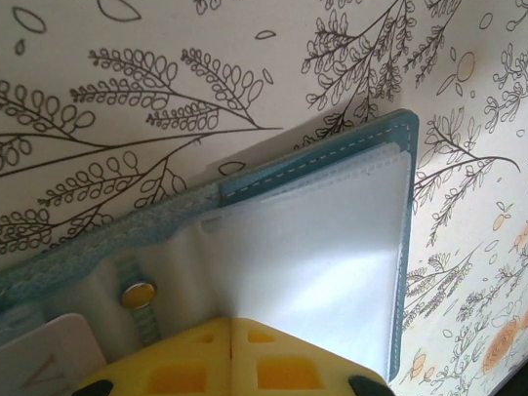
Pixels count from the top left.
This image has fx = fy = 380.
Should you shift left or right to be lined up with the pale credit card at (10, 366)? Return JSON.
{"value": "left"}
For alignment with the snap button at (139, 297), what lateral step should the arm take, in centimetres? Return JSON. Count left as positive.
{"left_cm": 1.9}
